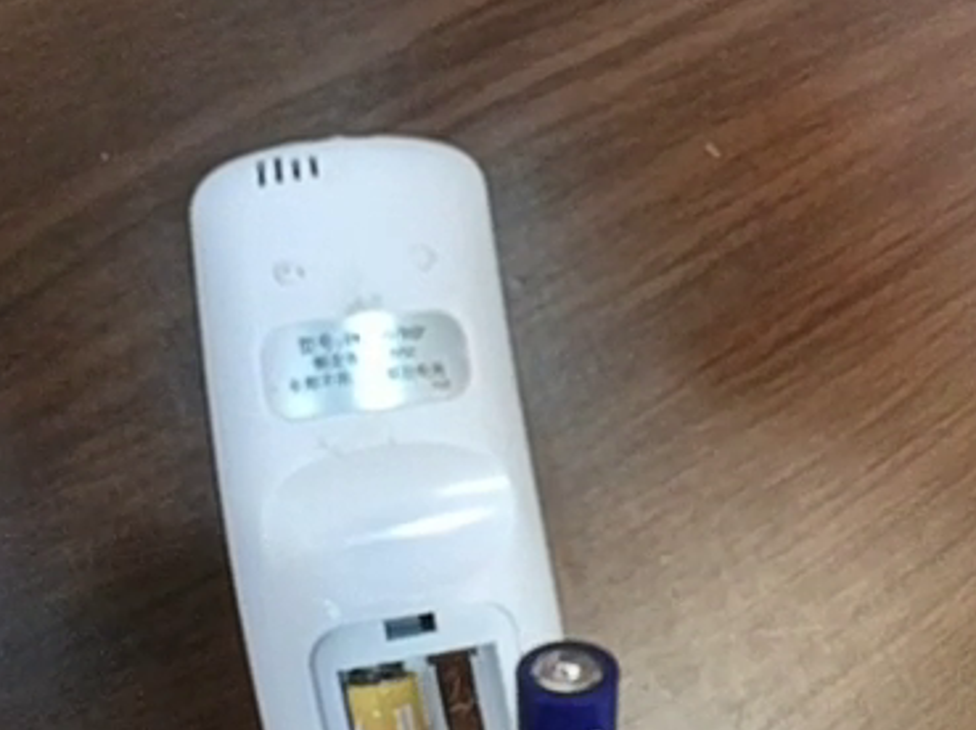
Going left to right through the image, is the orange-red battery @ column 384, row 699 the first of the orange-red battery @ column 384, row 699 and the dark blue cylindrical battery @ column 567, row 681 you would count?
Yes.

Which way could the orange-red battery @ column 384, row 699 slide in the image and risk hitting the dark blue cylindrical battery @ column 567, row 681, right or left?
Right.

